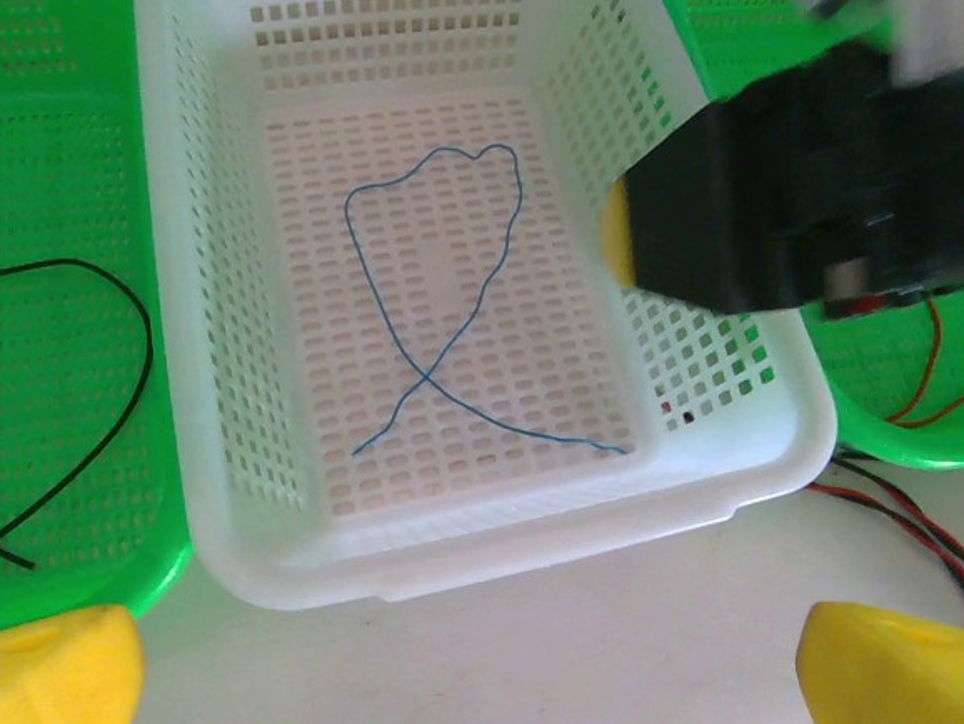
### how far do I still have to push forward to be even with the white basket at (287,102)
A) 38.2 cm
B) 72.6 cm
A)

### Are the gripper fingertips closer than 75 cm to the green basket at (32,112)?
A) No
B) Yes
B)

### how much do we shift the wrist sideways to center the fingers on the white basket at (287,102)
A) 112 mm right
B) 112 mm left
B)

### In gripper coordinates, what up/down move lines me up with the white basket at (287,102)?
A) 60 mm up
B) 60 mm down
A)

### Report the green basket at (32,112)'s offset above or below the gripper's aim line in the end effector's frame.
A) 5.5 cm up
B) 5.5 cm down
A)

